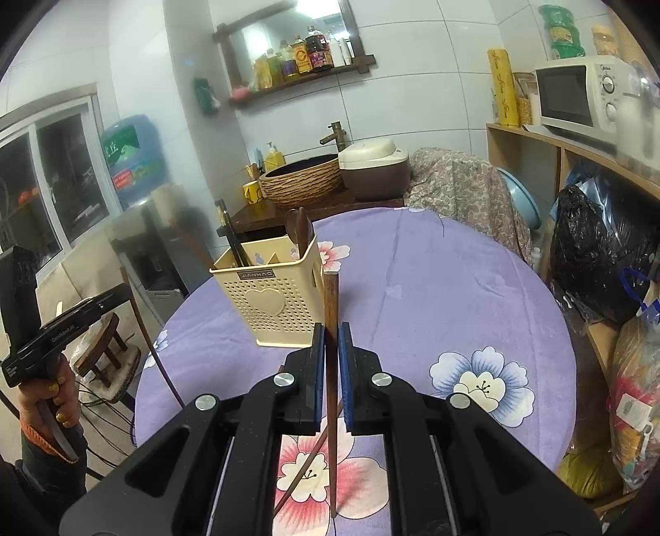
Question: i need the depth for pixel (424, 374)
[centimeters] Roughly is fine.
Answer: 28 centimeters

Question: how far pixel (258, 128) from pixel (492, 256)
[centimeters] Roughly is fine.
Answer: 127 centimeters

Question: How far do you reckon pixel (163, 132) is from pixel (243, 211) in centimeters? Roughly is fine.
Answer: 58 centimeters

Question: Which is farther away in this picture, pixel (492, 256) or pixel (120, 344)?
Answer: pixel (120, 344)

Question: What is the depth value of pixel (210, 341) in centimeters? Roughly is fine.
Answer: 42 centimeters

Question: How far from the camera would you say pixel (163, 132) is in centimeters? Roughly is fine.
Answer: 86 centimeters

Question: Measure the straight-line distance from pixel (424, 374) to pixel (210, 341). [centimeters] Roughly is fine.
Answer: 37 centimeters

